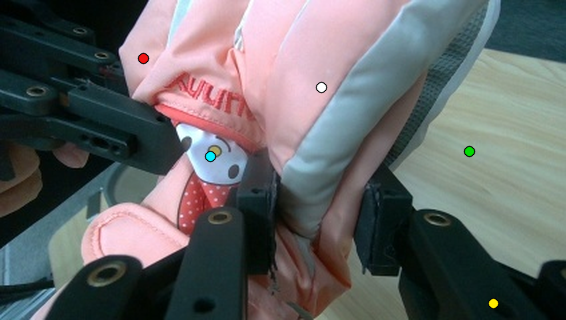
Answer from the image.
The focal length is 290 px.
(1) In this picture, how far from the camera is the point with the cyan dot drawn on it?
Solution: ~86 millimetres
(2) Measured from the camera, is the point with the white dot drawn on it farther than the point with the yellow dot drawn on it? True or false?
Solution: true
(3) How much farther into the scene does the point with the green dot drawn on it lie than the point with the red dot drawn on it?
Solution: ~201 millimetres
